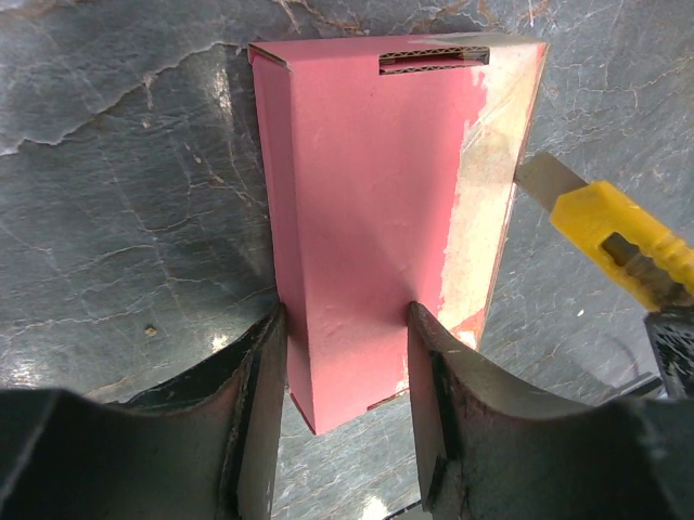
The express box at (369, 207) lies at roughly 4.5 inches from the camera.
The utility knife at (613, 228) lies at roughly 4.6 inches from the camera.
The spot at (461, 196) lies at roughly 5.2 inches from the camera.
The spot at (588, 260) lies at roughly 10.3 inches from the camera.
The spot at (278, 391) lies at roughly 4.8 inches from the camera.
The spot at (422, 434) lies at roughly 4.6 inches from the camera.
